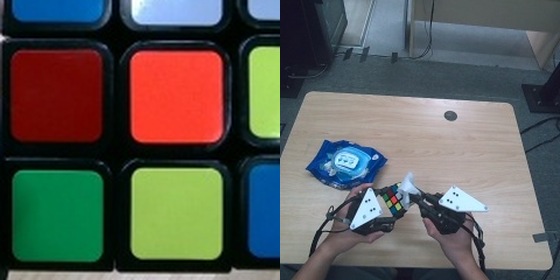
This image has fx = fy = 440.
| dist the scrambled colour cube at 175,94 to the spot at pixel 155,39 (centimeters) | 1 |
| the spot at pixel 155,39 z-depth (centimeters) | 8 |
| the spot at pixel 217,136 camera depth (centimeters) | 8 |
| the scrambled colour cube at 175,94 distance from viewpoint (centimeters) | 8 |
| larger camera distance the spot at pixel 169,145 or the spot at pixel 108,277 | spot at pixel 108,277 |
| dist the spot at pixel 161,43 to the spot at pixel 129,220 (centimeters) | 3 |
